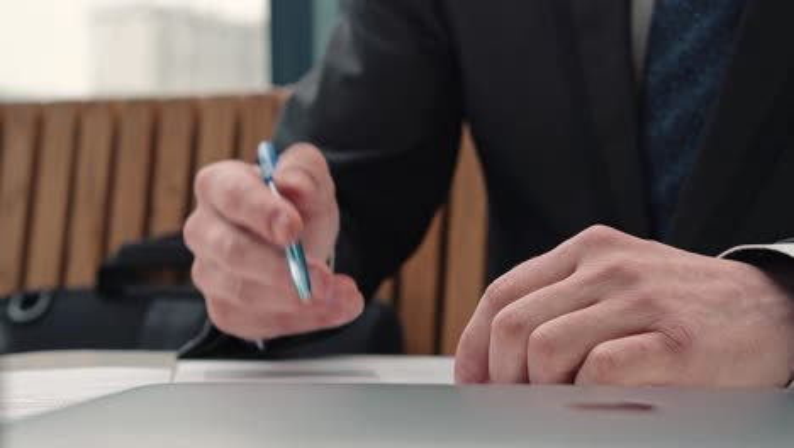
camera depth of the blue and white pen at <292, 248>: 106 centimeters
